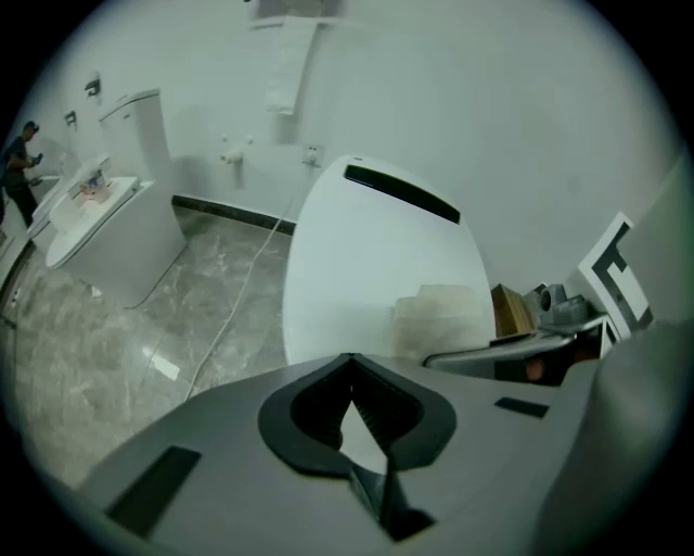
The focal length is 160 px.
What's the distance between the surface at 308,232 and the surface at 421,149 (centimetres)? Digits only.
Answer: 54.3
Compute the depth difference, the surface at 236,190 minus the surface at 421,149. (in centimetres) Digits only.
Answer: 22.9
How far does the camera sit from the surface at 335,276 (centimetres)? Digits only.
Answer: 20.1
